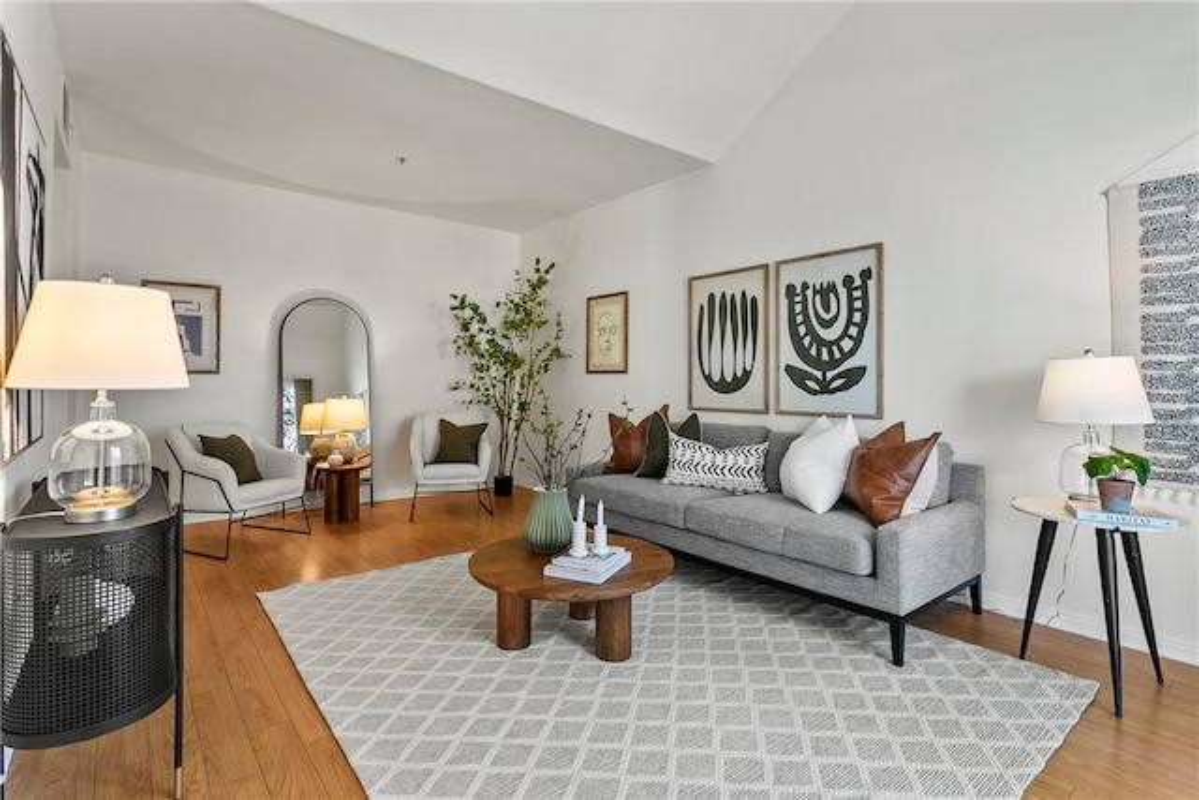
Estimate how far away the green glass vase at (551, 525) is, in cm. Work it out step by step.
Opposite edges: (548, 488), (548, 555)
Actual size ≈ 28.8 cm
Size in the image = 555 - 488 = 67 px
Focal length ≈ 610 px
Depth = focal length · actual size / size in the image = 610 · 28.8 / 67 = 262.2 cm
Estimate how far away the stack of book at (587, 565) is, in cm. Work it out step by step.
Opposite edges: (543, 574), (631, 560)
Actual size ≈ 34.8 cm
Size in the image = √((631 - 543)² + (574 - 560)²) = 89 px
Depth = focal length · actual size / size in the image = 610 · 34.8 / 89 = 238.5 cm
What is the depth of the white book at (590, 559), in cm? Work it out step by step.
Opposite edges: (553, 565), (630, 553)
Actual size ≈ 30.6 cm
Size in the image = √((630 - 553)² + (565 - 553)²) = 78 px
Depth = focal length · actual size / size in the image = 610 · 30.6 / 78 = 239.3 cm
